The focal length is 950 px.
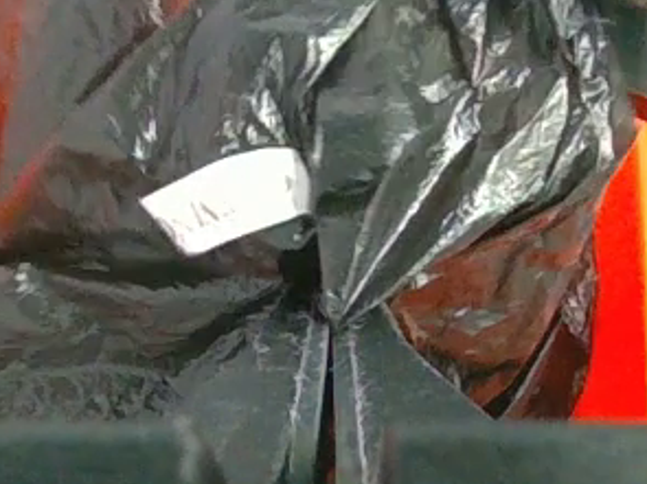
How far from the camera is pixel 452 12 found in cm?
12.8

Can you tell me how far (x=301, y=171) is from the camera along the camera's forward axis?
0.123 m

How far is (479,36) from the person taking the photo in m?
0.128

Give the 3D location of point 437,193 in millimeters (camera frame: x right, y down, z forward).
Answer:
(15, -6, 122)

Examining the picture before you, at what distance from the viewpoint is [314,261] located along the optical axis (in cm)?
12.5

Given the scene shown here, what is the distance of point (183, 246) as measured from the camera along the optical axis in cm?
12.8

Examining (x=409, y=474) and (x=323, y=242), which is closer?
(x=409, y=474)

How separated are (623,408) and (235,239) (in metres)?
0.169

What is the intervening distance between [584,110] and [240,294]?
0.055m

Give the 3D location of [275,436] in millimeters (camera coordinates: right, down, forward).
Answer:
(-4, 16, 82)

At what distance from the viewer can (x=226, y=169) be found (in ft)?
0.409

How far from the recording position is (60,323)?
13.3 cm

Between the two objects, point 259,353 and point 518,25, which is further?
point 518,25

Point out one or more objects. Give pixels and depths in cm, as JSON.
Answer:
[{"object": "black trash bag", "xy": [338, 40], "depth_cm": 12.3}, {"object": "small white label", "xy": [224, 204], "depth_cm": 12.5}]

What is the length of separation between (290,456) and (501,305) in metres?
0.067

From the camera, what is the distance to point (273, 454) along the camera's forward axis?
0.256 feet

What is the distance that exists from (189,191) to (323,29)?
0.092ft
